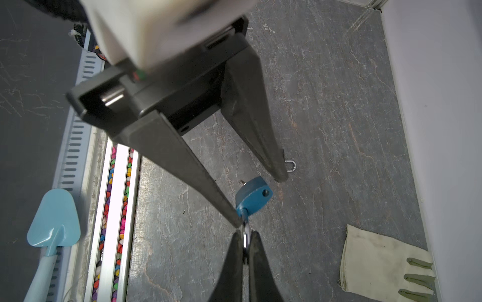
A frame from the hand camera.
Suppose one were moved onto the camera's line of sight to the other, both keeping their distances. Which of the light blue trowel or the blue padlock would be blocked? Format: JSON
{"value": "the light blue trowel"}

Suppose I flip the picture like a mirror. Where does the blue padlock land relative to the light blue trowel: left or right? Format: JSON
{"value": "left"}

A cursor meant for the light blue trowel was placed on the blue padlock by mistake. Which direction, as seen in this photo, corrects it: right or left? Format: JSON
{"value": "left"}

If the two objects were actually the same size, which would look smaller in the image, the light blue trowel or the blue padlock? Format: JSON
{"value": "the light blue trowel"}

